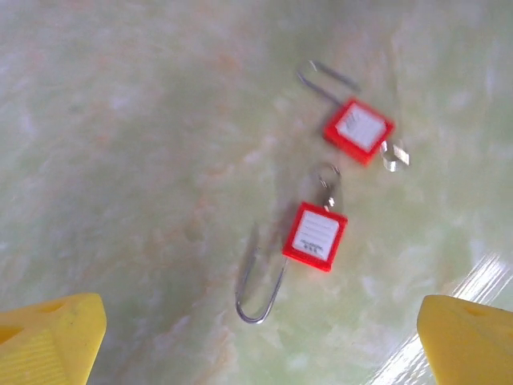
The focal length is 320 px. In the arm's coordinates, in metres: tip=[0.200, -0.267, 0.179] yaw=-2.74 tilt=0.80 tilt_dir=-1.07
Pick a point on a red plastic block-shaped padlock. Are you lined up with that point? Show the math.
Red plastic block-shaped padlock: at (313, 242)
Going straight down, the gripper lands at: (281, 287)
Error right in the image: about 0.024 m
Error up in the image: about 0.033 m
Image right, in the arm's axes = (cos(yaw), sin(yaw)) = (cos(-2.74), sin(-2.74)) = (-0.920, -0.391)
Image up, in the arm's axes = (-sin(yaw), cos(yaw)) = (0.391, -0.920)
Move = error right * image right + error up * image up = 0.024 * (-0.920, -0.391) + 0.033 * (0.391, -0.920) = (-0.009, -0.040) m
Target = tip + move = (0.200, -0.267) + (-0.009, -0.040) = (0.191, -0.307) m
Distance to move = sqrt((-0.009)^2 + (-0.040)^2) = 0.041 m
Lined up (within 0.02 m)? 0.041 >= 0.02, so no
